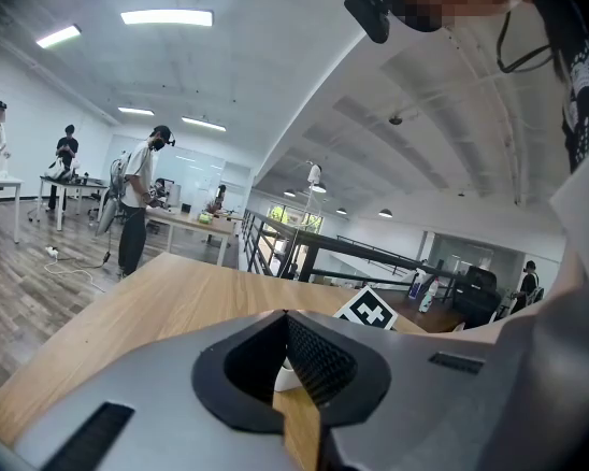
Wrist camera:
point column 188, row 200/point column 432, row 298 farther from lens: point column 188, row 200
point column 266, row 198/point column 227, row 93 farther from lens: point column 266, row 198
point column 211, row 205/point column 258, row 109 farther from lens: point column 258, row 109
distance from camera to point column 370, row 133: 11 ft
